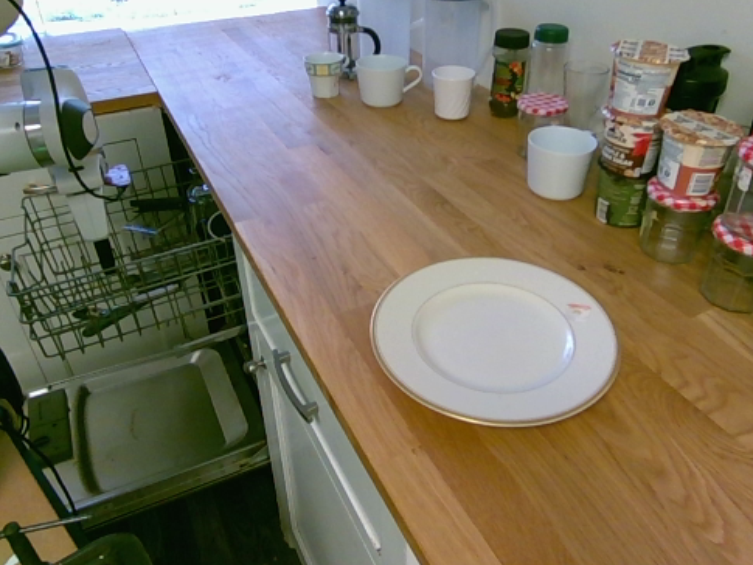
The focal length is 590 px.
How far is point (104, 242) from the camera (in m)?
0.996
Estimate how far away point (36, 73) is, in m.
0.859
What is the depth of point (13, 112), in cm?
80.6
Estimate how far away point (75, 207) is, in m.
0.898
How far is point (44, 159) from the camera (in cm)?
82.5
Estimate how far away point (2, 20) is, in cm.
65.8
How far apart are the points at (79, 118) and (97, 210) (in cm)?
14.9
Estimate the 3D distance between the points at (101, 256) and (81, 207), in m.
0.134
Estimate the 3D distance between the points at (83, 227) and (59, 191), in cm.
6.2
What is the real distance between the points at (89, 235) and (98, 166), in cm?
10.8
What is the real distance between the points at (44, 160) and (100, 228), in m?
0.137
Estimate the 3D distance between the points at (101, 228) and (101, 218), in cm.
1.8
